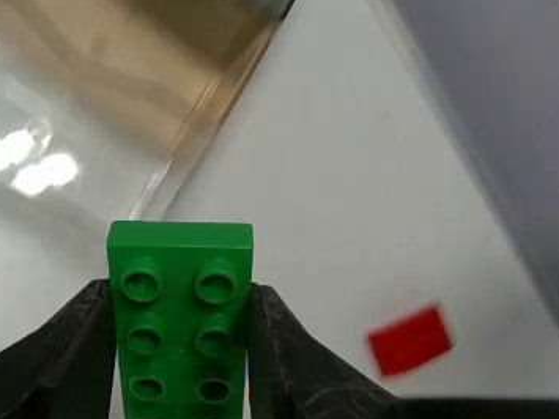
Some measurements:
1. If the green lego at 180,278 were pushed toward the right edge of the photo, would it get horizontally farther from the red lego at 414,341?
no
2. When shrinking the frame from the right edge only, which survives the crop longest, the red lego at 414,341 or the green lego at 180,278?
the green lego
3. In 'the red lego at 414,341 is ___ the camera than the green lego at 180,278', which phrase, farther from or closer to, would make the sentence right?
farther from
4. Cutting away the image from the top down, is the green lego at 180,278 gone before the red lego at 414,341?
yes
